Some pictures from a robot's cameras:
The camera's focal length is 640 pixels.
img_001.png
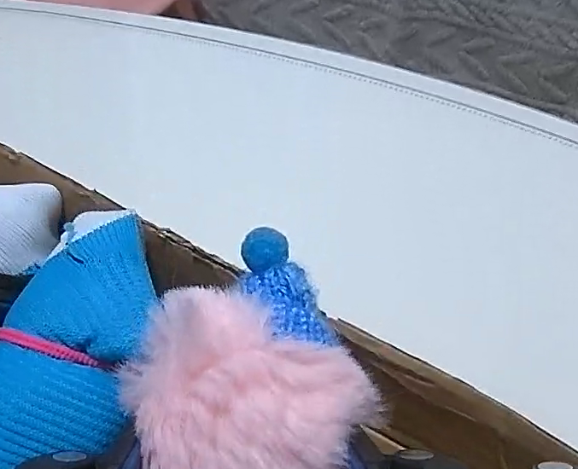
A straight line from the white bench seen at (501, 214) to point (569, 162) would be 0.06 metres long.
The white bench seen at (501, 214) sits 0.27 metres from the camera.
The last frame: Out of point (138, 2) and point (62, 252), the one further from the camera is point (138, 2).
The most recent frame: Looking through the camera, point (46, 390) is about 0.15 metres away.
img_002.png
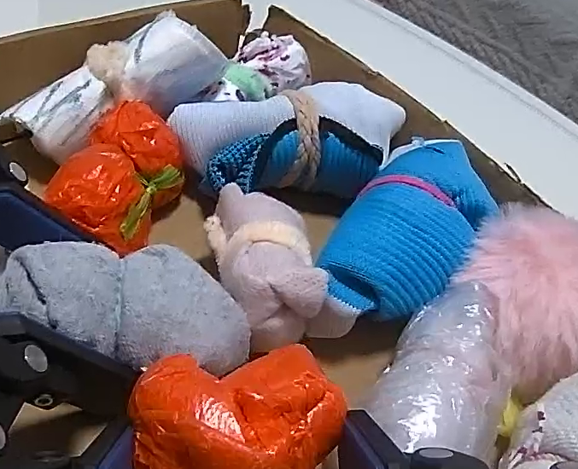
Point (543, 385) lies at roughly 0.19 metres from the camera.
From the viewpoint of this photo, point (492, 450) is 0.16 metres away.
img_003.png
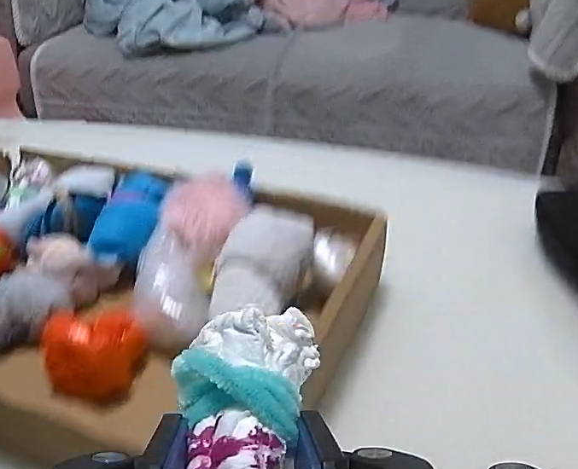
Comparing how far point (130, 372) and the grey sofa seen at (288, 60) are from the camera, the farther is the grey sofa seen at (288, 60).
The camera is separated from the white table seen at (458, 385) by 0.33 metres.
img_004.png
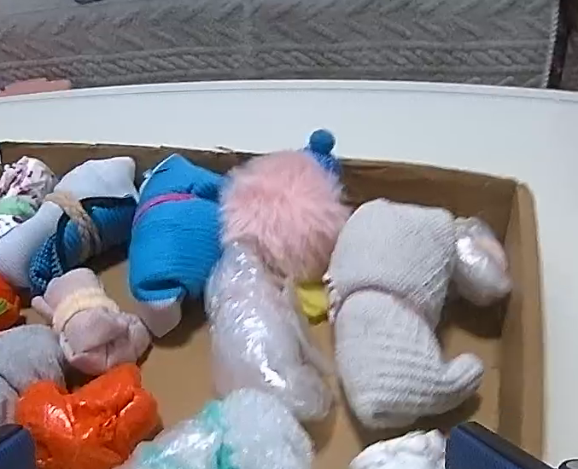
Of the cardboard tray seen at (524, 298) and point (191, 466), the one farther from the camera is the cardboard tray seen at (524, 298).
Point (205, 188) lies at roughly 0.30 metres from the camera.
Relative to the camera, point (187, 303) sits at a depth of 0.30 metres.
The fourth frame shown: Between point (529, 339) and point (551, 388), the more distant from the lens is point (551, 388).
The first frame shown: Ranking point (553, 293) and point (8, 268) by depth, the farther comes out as point (553, 293).
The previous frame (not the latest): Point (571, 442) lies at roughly 0.30 metres from the camera.
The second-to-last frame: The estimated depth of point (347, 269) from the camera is 0.34 metres.
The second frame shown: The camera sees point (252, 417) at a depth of 0.12 metres.
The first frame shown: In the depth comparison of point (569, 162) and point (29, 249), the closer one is point (29, 249).
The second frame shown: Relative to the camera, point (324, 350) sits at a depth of 0.21 metres.
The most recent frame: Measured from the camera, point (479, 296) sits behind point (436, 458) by 0.06 metres.
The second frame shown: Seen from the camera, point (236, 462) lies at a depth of 0.11 metres.
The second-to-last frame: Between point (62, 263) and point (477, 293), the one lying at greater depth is point (477, 293).
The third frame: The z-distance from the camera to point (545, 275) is 0.43 metres.
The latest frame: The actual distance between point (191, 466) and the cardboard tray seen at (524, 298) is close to 0.13 metres.
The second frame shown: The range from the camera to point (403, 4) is 1.15 metres.
